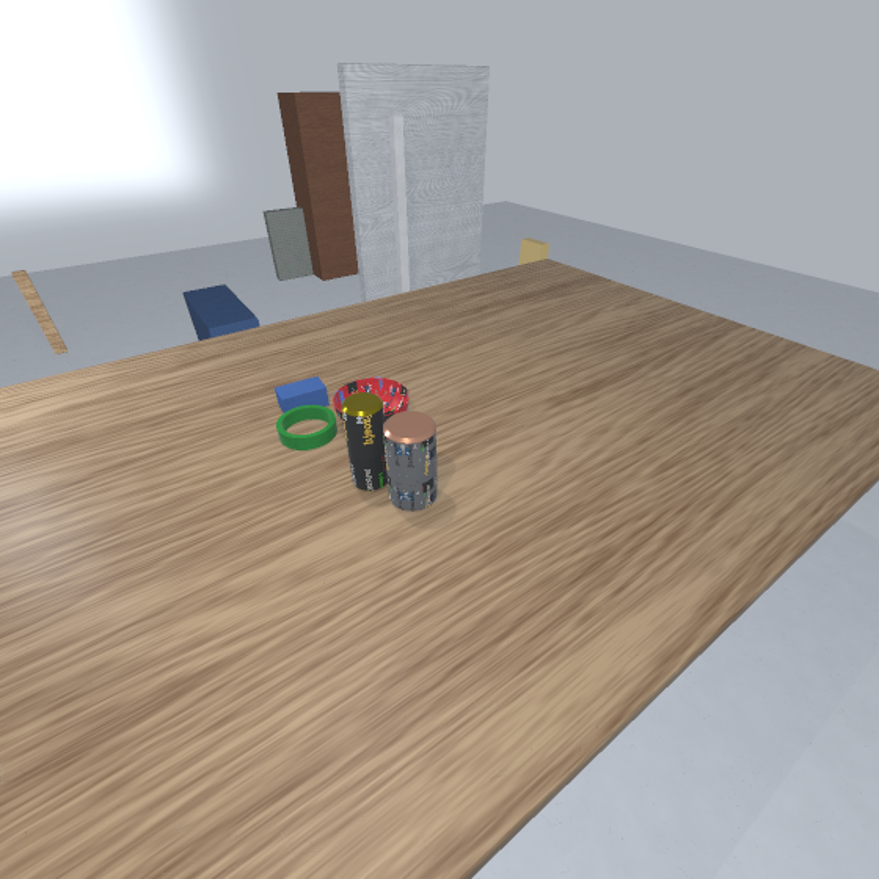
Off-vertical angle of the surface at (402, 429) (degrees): 89
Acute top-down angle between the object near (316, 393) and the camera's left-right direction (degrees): 31
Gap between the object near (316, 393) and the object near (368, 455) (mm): 192
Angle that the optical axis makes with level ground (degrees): 37
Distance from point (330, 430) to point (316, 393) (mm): 101
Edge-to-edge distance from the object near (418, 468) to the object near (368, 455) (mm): 10
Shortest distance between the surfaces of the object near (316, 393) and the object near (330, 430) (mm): 14
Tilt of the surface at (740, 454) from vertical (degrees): 90
